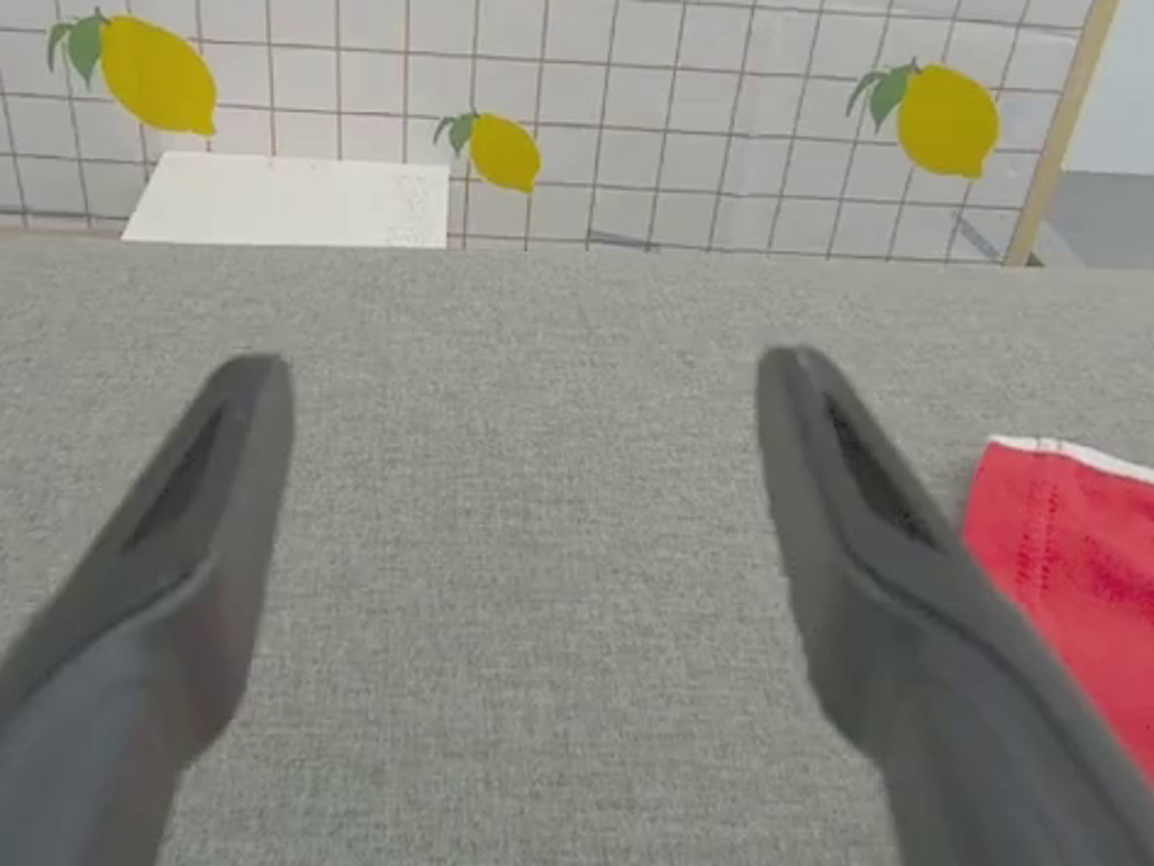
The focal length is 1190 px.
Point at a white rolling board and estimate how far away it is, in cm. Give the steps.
Pixel: (230, 198)
Edge pixels: (143, 196), (448, 203)
Span in the image = √((448 − 143)² + (203 − 196)²) = 305 px
Real span ≈ 21.6 cm
Depth = focal length × real span / span in the image = 1190 × 21.6 / 305 = 84.3 cm
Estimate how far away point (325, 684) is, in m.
0.236
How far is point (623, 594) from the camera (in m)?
0.260
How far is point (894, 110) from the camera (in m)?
0.878
